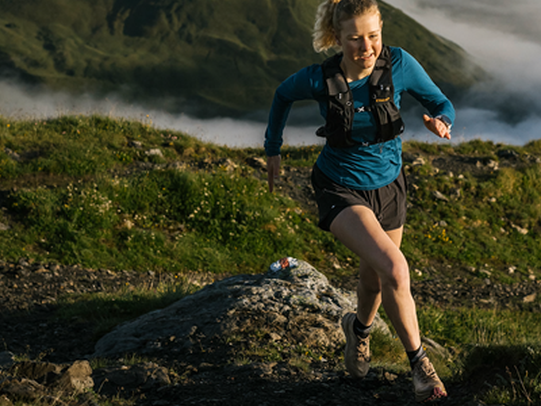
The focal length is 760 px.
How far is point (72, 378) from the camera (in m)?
6.586
